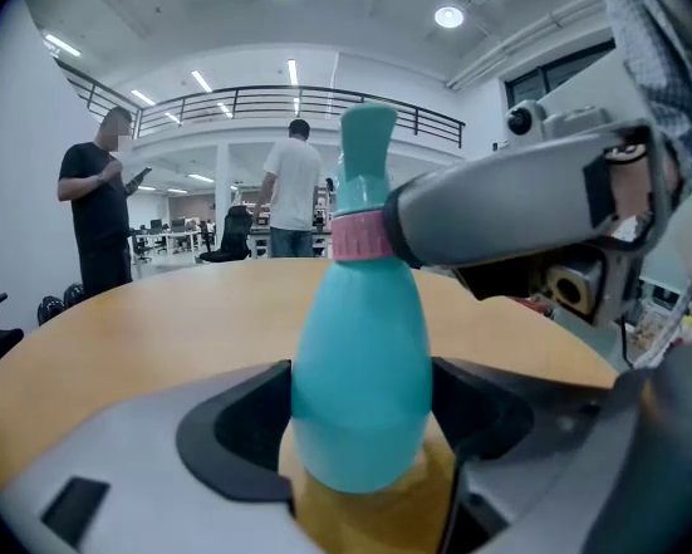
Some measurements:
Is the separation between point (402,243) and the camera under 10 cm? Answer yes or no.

Yes.

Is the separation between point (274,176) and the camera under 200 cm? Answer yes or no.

Yes.

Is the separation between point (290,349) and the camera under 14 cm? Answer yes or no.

No.

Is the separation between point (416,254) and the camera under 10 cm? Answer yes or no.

Yes.

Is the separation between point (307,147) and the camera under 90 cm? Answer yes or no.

No.

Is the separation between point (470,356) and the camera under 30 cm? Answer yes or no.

Yes.

